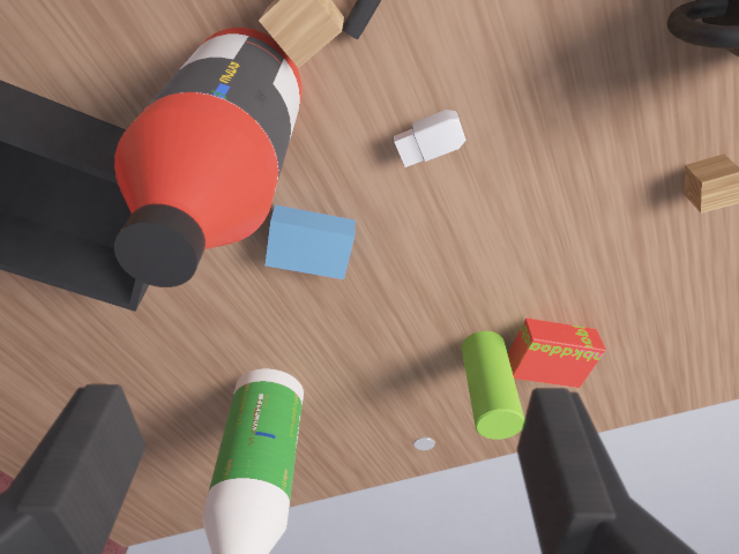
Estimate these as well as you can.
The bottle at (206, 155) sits 0.142 meters from the gripper's fingertips.
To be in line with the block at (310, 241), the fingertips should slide 0.038 meters left.
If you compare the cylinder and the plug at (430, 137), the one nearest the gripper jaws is the plug.
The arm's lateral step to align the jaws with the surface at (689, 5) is 0.176 meters right.
